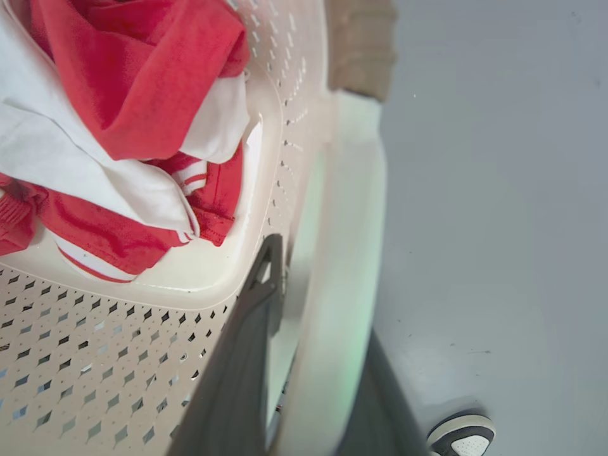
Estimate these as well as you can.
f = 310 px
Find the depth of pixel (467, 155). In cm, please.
43.8
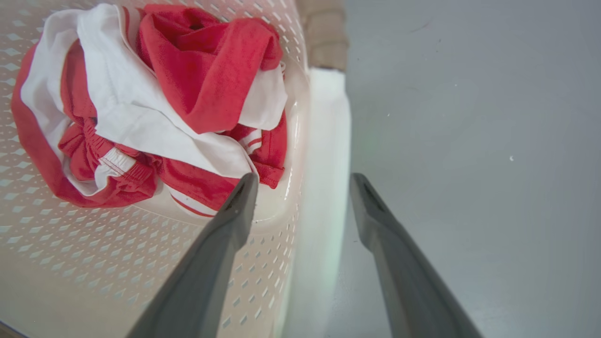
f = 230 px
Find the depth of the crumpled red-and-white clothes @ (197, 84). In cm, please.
14.9
